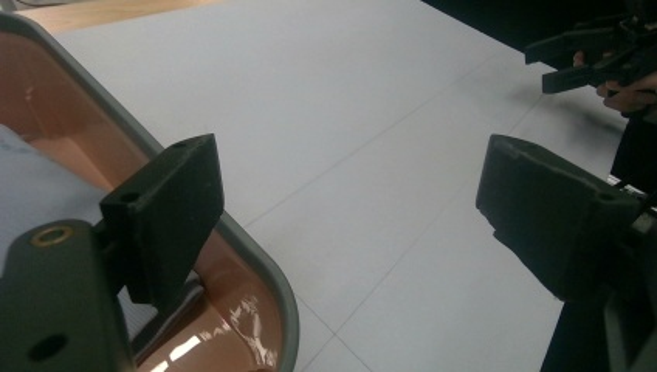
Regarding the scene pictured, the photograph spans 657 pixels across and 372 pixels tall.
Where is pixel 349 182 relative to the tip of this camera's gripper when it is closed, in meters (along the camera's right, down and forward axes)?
(0.013, 0.001, 0.174)

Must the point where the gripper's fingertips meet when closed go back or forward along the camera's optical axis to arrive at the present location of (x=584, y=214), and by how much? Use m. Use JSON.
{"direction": "back", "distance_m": 0.038}

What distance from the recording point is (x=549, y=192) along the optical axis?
78 millimetres

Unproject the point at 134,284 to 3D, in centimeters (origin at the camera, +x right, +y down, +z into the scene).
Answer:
(-4.2, 2.1, 7.2)

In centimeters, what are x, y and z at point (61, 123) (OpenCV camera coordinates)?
(-19.1, -4.5, 23.8)

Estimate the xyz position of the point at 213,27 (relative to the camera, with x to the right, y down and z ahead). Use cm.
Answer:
(-14.0, -19.3, 40.6)

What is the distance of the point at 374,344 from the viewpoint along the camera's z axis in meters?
0.198

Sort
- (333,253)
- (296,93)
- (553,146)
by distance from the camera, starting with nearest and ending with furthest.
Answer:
(333,253) < (296,93) < (553,146)

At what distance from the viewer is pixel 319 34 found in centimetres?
44.5

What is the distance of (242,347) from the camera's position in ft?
0.597

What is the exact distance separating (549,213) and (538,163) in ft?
0.040

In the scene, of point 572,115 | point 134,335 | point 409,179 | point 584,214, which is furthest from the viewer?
point 572,115

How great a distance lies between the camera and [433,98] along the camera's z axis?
0.395 meters

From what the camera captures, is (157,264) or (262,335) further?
(262,335)

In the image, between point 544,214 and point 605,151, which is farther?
point 605,151

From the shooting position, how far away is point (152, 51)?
1.141ft

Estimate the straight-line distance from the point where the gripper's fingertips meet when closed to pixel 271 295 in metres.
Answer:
0.056

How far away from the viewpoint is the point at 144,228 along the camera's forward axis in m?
0.068

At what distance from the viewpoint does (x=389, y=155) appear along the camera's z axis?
1.028ft

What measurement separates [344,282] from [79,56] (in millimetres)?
329

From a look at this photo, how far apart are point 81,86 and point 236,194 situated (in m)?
0.112

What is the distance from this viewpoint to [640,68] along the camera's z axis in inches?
13.12

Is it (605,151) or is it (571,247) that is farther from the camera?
(605,151)

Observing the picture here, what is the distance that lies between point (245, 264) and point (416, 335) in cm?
12.9

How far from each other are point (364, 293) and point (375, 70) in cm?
28.8

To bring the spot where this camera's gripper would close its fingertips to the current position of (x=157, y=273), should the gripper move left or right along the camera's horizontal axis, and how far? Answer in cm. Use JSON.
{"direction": "left", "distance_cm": 4.1}

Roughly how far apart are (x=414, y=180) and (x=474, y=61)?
0.948 ft
